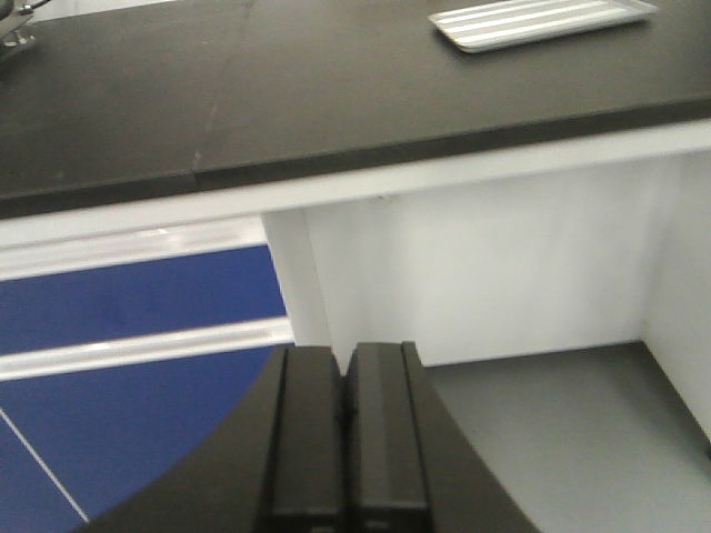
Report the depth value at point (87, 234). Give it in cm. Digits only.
54.2
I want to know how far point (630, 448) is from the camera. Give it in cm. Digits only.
100.7
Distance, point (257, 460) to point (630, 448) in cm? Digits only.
112.2
